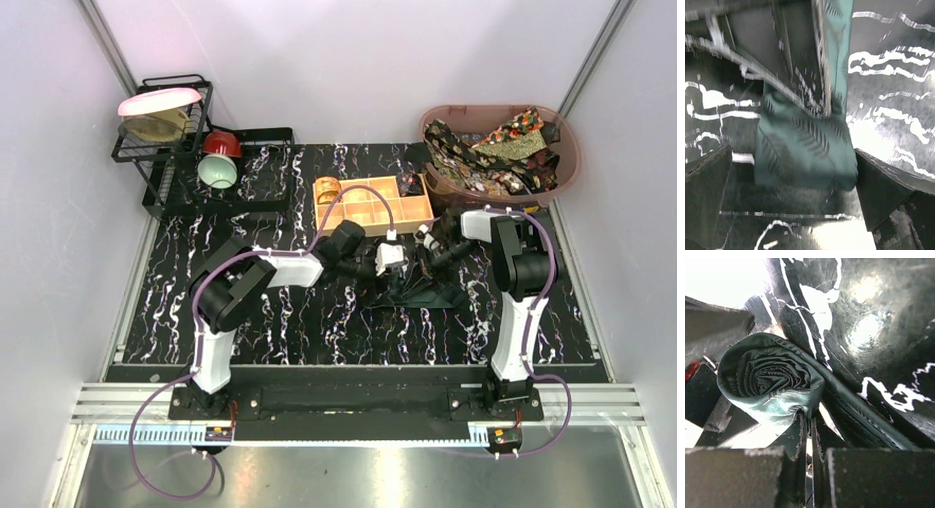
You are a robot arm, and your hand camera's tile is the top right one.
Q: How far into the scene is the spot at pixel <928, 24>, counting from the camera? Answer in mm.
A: 203 millimeters
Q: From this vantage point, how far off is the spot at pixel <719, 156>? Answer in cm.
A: 12.0 centimeters
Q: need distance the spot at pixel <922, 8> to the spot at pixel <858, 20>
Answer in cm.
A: 6.6 centimeters
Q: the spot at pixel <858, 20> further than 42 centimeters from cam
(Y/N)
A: N
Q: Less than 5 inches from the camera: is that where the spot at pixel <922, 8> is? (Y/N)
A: N
